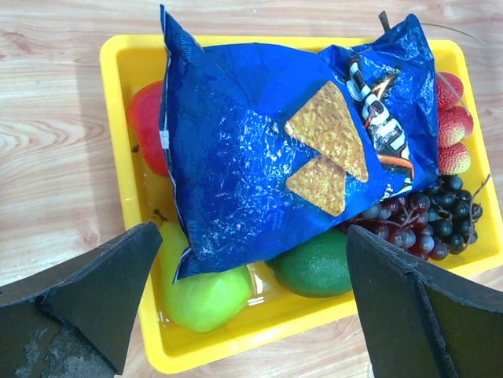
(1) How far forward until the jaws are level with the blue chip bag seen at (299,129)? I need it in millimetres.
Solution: 88 millimetres.
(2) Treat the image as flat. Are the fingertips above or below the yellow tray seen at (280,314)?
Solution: Above.
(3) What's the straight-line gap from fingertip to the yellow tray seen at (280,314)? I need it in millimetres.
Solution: 160 millimetres.
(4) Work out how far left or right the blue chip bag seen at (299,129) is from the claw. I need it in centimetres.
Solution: 3.2 centimetres right.
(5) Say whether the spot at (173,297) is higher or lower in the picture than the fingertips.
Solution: Lower.
